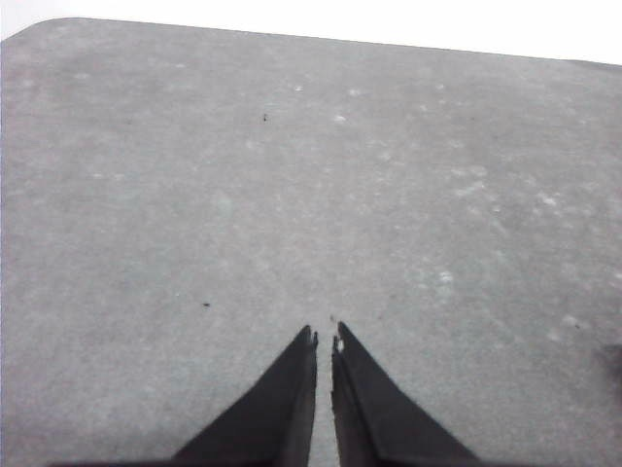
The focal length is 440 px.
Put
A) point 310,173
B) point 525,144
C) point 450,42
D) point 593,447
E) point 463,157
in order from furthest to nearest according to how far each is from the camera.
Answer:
point 450,42, point 525,144, point 463,157, point 310,173, point 593,447

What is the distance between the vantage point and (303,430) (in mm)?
93

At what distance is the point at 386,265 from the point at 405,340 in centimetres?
6.1

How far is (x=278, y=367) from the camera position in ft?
0.326

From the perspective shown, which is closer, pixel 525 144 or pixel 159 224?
pixel 159 224

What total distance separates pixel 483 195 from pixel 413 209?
70 mm

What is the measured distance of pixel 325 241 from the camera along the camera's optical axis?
0.311 meters

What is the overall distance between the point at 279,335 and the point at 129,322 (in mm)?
82

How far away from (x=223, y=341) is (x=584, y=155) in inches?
15.99

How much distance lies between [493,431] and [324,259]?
13.9 cm

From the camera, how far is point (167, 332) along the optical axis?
0.787 feet

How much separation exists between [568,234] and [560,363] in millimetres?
131

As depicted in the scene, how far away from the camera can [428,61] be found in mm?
638

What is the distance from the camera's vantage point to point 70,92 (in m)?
0.455

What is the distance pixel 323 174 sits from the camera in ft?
1.243

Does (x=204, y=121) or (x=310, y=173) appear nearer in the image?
(x=310, y=173)

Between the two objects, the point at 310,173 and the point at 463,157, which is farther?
the point at 463,157

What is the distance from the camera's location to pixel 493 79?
60.4 centimetres

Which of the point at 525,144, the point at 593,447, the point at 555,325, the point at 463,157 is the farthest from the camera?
the point at 525,144

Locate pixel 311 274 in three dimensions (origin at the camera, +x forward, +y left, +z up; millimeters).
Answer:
(284, 8, -27)

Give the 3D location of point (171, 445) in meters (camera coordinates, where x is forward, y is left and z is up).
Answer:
(0.195, 0.067, -0.093)

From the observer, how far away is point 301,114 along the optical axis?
0.467m

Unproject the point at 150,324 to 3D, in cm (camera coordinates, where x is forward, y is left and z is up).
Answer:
(24.3, 9.5, -5.0)
